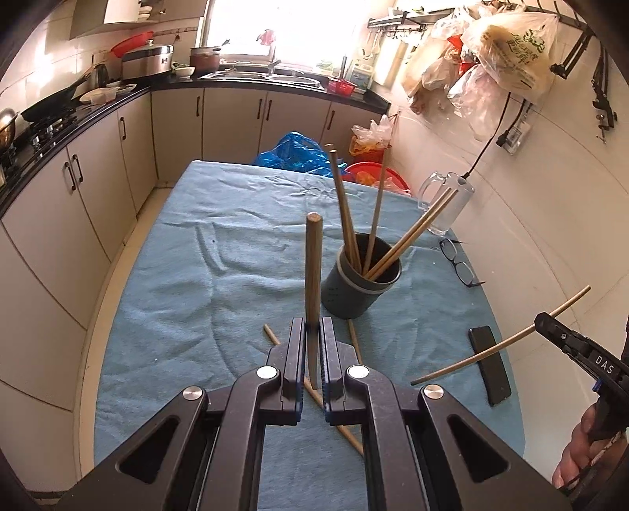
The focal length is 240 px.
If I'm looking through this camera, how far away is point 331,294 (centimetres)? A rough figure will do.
32 cm.
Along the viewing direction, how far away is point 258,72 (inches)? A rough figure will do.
51 in.
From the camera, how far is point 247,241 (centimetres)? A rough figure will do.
39 cm.
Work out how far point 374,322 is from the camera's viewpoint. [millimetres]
350 mm.
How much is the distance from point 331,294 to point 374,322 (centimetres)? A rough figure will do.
9 cm.
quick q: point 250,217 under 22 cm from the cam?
Nope.
